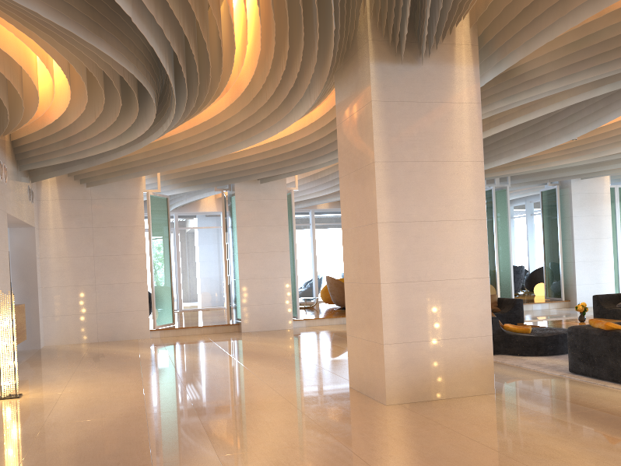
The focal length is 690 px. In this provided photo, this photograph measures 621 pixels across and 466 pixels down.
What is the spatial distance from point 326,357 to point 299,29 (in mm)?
5432

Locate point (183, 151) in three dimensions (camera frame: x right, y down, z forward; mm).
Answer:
(-2346, -1503, 12922)

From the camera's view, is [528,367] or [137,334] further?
[137,334]

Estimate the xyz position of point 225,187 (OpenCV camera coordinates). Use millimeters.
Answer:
(-2164, -1142, 17723)

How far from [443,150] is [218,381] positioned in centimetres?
428

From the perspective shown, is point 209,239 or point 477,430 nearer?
point 477,430

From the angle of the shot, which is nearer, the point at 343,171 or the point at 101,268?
the point at 343,171

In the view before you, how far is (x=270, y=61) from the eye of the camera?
26.9 feet

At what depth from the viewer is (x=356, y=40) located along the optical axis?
296 inches

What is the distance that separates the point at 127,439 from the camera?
20.1 ft

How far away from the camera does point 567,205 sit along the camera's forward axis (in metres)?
18.9

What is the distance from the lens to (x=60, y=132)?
11619 millimetres

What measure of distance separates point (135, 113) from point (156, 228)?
7.23 meters

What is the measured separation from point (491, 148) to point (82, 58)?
9429mm

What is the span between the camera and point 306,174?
1809 centimetres

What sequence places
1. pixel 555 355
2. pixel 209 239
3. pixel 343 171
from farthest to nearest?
pixel 209 239 → pixel 555 355 → pixel 343 171

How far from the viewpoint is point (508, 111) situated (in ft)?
34.9

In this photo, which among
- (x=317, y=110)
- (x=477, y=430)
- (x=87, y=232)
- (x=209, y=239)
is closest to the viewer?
(x=477, y=430)

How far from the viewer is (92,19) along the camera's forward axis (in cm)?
609

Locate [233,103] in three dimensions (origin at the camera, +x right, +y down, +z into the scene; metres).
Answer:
(-1.18, -1.98, 10.69)

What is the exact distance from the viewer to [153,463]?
17.3 ft

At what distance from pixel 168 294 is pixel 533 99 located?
416 inches

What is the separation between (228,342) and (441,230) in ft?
25.7
